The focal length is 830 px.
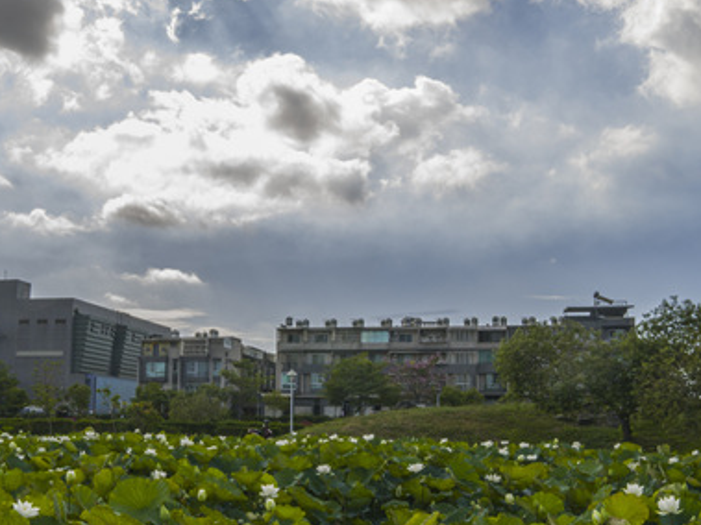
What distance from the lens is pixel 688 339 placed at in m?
28.1

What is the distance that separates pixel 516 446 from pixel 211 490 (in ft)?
11.9

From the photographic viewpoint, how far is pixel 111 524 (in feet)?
7.63

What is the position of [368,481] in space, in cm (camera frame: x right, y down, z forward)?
(9, 114, 418)

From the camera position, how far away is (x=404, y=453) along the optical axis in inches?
214

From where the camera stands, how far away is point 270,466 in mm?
4676

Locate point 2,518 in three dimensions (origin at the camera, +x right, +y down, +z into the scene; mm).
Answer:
(-1003, 744, 2279)

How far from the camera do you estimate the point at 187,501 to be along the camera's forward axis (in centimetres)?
339

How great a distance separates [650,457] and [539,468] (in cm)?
180

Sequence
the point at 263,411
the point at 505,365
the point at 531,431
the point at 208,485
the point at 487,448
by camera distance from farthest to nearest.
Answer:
1. the point at 263,411
2. the point at 505,365
3. the point at 531,431
4. the point at 487,448
5. the point at 208,485

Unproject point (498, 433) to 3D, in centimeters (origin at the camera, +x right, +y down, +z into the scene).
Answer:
(592, 708, 3350)

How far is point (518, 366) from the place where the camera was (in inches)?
1520

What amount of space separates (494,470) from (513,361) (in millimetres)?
35316

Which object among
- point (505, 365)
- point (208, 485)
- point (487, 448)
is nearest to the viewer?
point (208, 485)

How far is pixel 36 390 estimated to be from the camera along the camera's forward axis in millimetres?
58260

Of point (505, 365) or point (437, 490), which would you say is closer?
point (437, 490)

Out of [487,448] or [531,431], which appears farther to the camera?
[531,431]

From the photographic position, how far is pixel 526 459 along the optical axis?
550 centimetres

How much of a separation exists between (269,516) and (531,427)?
3217 centimetres

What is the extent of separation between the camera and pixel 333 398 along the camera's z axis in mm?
68208

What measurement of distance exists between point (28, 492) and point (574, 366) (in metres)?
30.8

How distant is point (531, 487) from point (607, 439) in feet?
93.0
